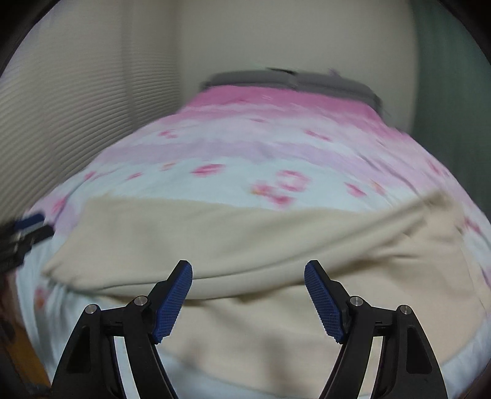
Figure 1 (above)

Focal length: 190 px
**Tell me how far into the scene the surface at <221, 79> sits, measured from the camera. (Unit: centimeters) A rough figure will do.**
164 centimeters

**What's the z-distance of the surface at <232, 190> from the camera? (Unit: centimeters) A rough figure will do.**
37 centimeters

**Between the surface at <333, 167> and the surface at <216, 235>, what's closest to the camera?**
The surface at <216, 235>

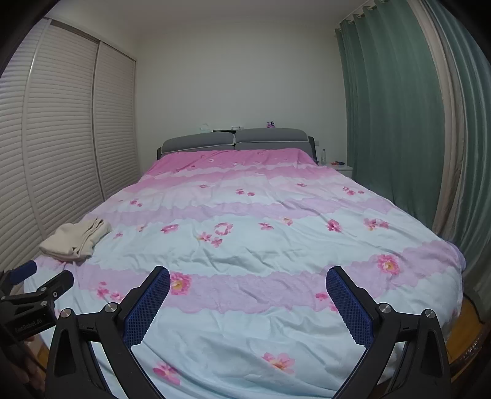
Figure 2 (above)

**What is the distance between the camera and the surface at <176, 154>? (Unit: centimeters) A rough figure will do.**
175 centimeters

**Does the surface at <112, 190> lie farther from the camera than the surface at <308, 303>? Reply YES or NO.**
YES

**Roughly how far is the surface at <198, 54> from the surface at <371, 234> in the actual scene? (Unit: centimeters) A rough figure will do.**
276 centimeters

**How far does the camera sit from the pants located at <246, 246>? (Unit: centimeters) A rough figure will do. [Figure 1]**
27 centimeters

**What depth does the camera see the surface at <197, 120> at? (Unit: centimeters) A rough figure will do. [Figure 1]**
91 centimeters

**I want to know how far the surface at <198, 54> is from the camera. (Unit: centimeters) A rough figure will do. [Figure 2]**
183 centimeters

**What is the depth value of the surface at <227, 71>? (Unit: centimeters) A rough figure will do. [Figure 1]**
168 centimeters

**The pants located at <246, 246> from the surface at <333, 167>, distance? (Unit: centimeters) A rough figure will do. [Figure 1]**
32 centimeters

